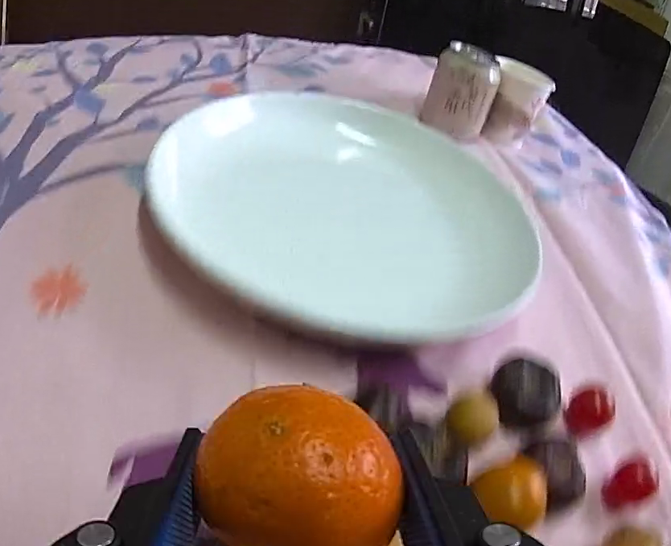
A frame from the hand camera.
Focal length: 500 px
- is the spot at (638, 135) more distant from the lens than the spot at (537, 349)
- Yes.
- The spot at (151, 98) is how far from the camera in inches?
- About 15.9 in.
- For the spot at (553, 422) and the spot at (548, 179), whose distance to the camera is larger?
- The spot at (548, 179).
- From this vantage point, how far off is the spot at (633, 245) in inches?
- About 15.7 in.
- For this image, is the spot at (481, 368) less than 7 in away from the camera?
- No.
